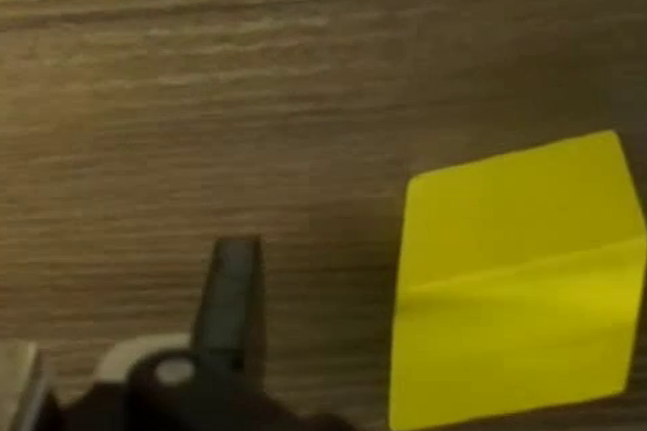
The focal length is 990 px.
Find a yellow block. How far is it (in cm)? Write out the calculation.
Position in the image: (523, 230)
Edge pixels: (395, 301), (646, 257)
Span in pixels = √((646 − 395)² + (301 − 257)²) = 255 px
Real span ≈ 4.7 cm
Distance = focal length × real span / span in pixels = 990 × 4.7 / 255 = 18.2 cm
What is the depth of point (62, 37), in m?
0.21
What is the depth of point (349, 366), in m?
0.24
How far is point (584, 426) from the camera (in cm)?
24.1
